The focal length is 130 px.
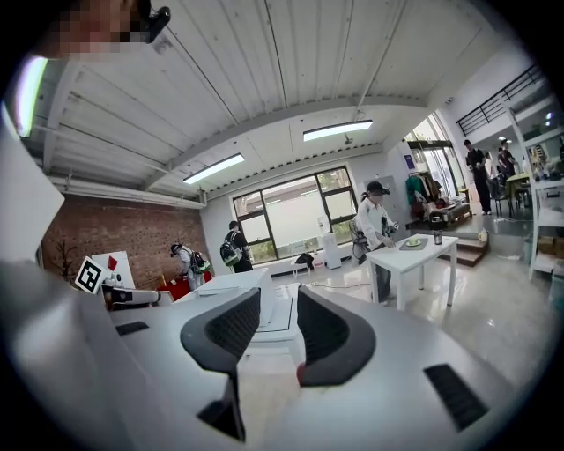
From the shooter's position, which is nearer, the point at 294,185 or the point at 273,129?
the point at 273,129

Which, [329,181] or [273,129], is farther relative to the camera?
[329,181]

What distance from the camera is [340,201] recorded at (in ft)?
11.92

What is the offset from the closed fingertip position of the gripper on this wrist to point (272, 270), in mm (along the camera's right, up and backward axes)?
(-228, -1229, -3468)

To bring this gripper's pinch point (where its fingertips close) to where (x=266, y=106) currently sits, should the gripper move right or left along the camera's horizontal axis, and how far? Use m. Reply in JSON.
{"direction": "left", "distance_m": 0.188}

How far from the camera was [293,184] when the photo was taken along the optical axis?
3799 mm

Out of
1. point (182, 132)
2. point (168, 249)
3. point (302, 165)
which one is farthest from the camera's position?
point (302, 165)

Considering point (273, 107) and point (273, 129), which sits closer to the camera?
point (273, 107)

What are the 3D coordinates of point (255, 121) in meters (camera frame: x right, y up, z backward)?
(-0.368, 1.468, -1.583)

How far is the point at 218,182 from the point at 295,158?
2.19 metres

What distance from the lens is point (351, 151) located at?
10.211ft

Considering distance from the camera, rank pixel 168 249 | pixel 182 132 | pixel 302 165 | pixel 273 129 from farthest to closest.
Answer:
pixel 302 165 > pixel 168 249 > pixel 273 129 > pixel 182 132

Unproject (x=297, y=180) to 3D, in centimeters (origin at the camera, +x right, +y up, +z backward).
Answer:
(47.6, 131.5, -377.7)

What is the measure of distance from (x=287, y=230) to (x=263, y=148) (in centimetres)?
225.6

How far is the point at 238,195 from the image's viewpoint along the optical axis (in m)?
3.91

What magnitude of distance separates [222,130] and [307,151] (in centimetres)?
205.0

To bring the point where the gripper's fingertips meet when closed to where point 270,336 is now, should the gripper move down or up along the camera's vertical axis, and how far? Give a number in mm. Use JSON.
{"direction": "down", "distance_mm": 494}

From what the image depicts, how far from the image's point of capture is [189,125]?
52.28 inches

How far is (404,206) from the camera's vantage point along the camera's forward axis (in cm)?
294.1

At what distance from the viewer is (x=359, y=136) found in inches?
101.22

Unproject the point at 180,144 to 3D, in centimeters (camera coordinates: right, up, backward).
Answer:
(-157.2, 124.7, -159.0)

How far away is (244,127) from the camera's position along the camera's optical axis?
160.9cm

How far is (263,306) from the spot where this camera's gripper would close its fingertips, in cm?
65.5

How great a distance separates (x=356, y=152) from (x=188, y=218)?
5106 millimetres

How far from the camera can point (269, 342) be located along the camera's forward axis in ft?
1.74

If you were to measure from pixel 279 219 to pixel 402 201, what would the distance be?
360.0 centimetres

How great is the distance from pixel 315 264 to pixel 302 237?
3.218 feet
